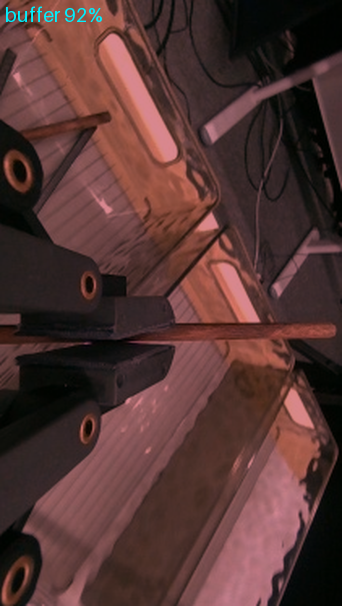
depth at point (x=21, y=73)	22.0 centimetres
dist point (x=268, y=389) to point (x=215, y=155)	119.3 centimetres
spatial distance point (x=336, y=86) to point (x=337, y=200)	71.1 centimetres
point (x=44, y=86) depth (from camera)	23.0 centimetres
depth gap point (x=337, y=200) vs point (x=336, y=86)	60.0 centimetres
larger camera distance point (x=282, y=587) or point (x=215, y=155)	point (x=215, y=155)
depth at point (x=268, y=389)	32.4 centimetres
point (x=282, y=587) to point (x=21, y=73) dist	48.8 centimetres
